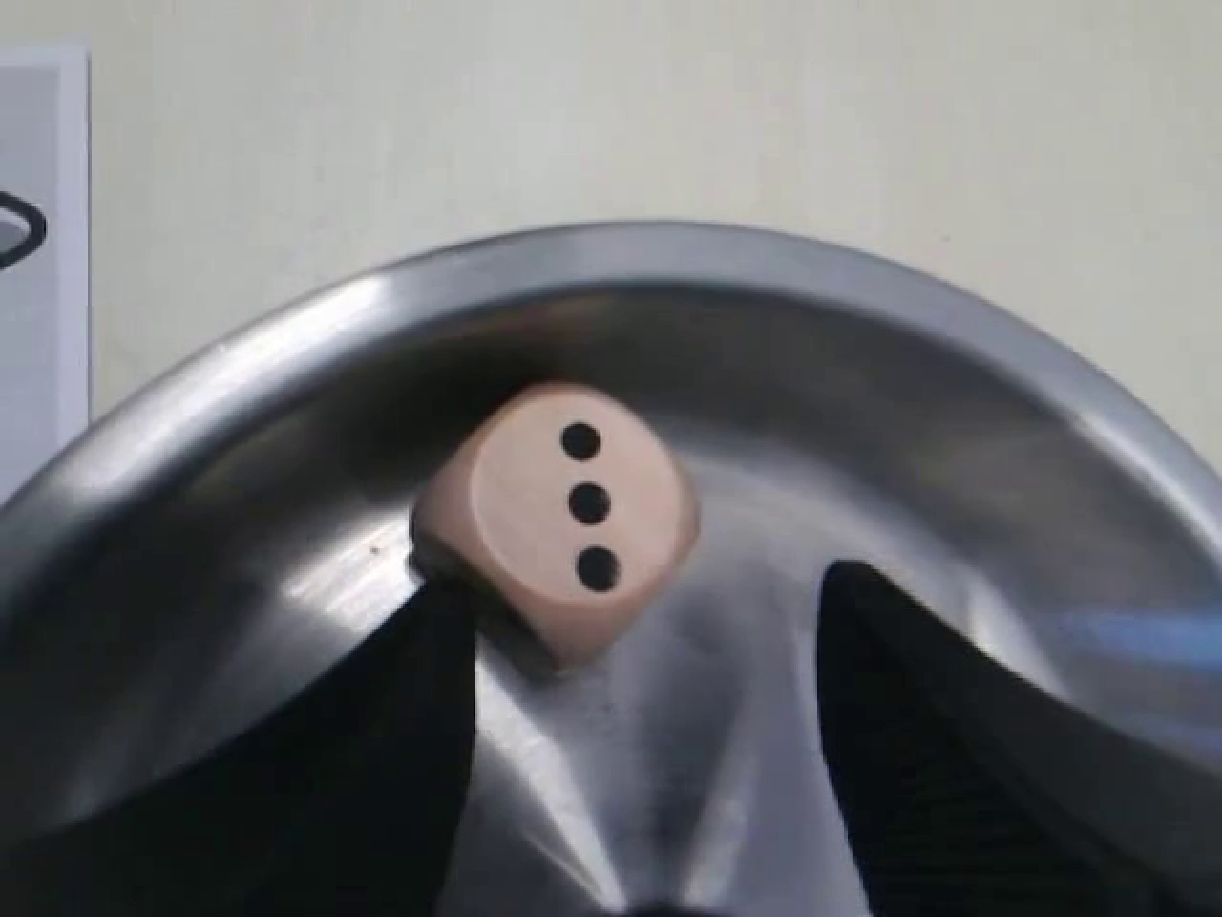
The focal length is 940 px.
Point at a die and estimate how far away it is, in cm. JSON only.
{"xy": [554, 518], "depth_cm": 11.6}
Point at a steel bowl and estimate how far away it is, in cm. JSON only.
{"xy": [766, 304], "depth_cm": 11.9}
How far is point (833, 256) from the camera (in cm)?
12.1
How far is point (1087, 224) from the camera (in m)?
0.19
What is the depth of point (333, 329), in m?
0.10
